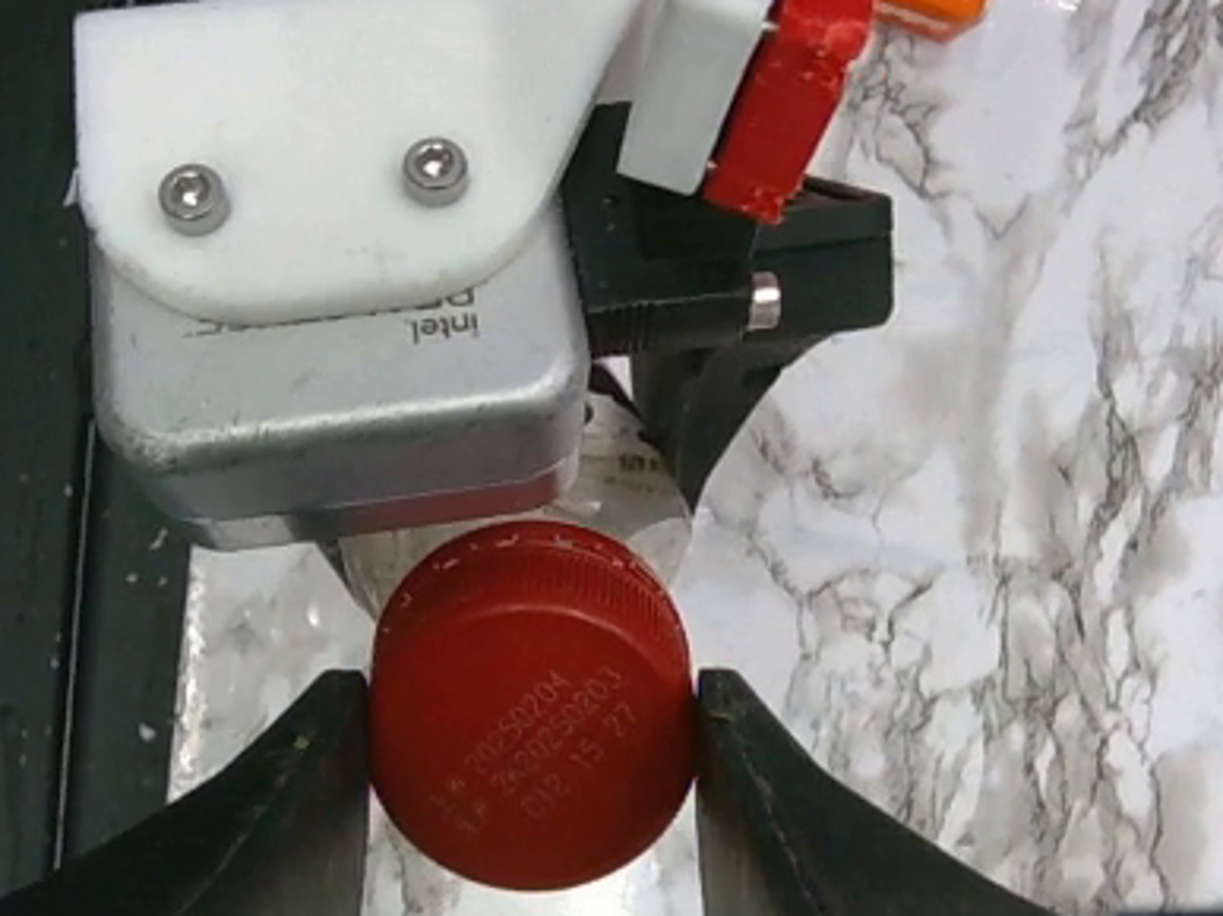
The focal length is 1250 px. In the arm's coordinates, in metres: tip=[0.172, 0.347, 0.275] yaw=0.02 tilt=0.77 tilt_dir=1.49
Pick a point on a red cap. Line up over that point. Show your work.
Red cap: pixel (532, 709)
Where the gripper would land: (536, 697)
Error right in the picture ≈ -0.001 m
Error up in the picture ≈ 0.002 m
Picture right, in the arm's axes = (cos(yaw), sin(yaw)) = (cos(0.02), sin(0.02)) = (1.000, 0.020)
Picture up, in the arm's axes = (-sin(yaw), cos(yaw)) = (-0.020, 1.000)
Move = error right × picture right + error up × picture up = -0.001 × (1.000, 0.020) + 0.002 × (-0.020, 1.000) = (-0.001, 0.002) m
New position = tip + move = (0.172, 0.347) + (-0.001, 0.002) = (0.171, 0.349) m
Length of the move = √((-0.001)² + 0.002²) = 0.002 m
Lined up already (within 0.02 m)? 0.002 < 0.02, so yes
